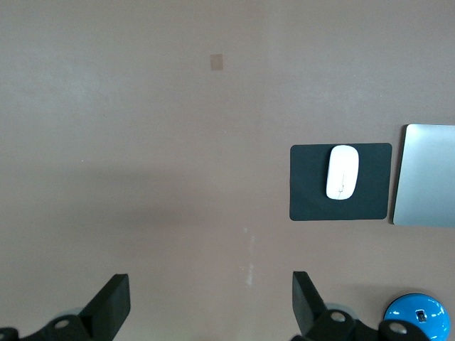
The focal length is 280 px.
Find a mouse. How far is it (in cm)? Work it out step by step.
Position in the image: (343, 163)
Edges: (339, 199), (346, 145)
Size in pixels = sqrt((346 - 339)**2 + (199 - 145)**2) = 54 px
Actual size ~ 11.1 cm
Depth = focal length * actual size / size in pixels = 280 * 11.1 / 54 = 57.6 cm
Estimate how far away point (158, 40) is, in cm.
53.2
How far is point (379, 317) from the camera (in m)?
0.621
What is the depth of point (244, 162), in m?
0.569
